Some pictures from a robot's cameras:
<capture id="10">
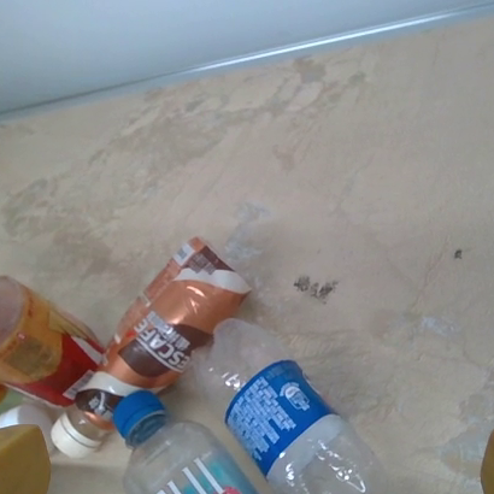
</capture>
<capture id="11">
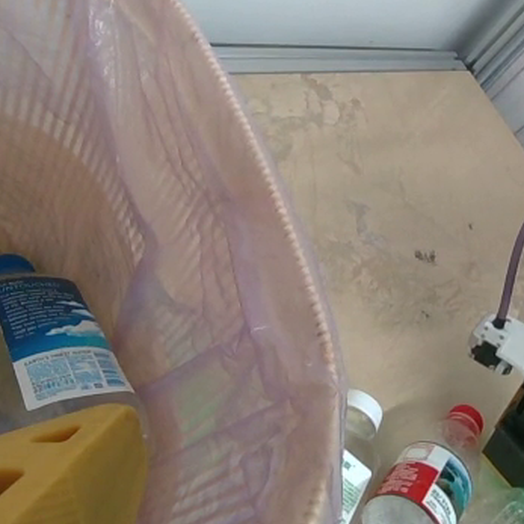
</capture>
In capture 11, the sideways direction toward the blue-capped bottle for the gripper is left.
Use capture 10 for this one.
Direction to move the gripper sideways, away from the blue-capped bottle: left.
